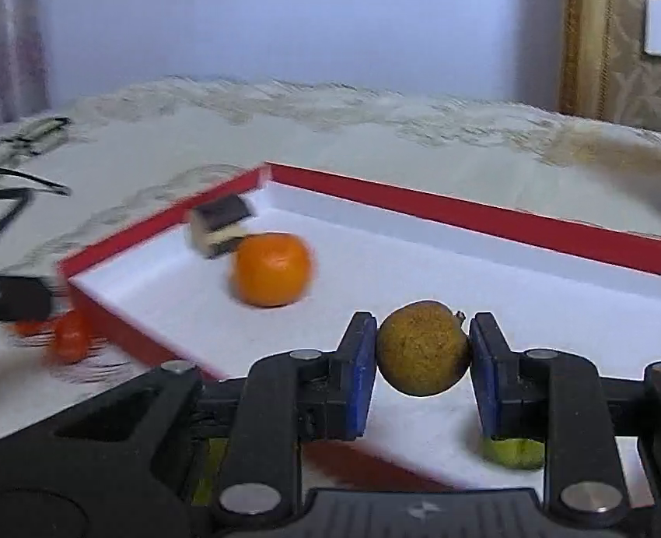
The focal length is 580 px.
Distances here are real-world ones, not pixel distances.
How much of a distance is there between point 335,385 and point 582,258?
0.820 ft

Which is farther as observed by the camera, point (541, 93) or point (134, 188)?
point (541, 93)

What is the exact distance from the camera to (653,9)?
0.71 meters

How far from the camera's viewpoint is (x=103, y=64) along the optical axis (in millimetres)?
1229

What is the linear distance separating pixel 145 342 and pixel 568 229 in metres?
0.23

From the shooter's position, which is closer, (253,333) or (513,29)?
(253,333)

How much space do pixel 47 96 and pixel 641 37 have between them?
1354 millimetres

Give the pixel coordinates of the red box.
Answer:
[506,218]

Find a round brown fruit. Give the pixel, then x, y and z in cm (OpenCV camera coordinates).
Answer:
(421,349), at (2.0, 1.8, 12.9)

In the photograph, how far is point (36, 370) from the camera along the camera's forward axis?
0.916ft

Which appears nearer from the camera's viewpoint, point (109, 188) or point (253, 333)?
point (253, 333)

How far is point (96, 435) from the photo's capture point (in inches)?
3.18

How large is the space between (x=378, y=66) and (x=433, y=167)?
586 millimetres

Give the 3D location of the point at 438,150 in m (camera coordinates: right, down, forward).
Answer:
(0.101, -0.110, 0.531)

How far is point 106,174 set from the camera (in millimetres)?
525

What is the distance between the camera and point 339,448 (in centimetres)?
19.4

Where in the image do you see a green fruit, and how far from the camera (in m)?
(512, 452), 0.203 m

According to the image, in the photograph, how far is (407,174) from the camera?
487 millimetres

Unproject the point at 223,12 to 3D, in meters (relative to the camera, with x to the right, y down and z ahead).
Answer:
(-0.227, -0.498, 1.067)

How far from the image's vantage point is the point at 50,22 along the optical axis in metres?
1.24
